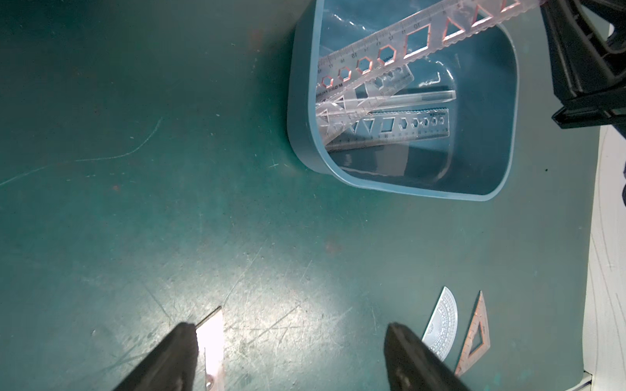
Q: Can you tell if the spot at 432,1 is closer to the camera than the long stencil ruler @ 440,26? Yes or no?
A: no
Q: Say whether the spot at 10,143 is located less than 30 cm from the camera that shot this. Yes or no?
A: yes
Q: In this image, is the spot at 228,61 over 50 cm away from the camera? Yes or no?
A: no
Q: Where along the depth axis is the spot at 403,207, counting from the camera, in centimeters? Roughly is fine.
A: Roughly 31 cm.
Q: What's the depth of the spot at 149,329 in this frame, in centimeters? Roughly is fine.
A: I'd estimate 18 cm.
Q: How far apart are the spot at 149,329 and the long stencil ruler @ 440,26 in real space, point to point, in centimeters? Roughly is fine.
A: About 30 cm, straight-line.
